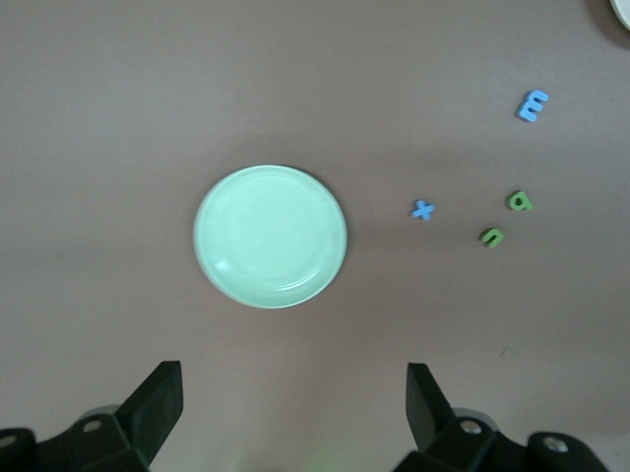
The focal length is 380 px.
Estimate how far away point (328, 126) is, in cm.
49.9
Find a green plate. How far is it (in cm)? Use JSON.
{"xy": [270, 236], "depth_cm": 53.2}
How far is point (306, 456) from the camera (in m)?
0.645
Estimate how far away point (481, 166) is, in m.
0.519
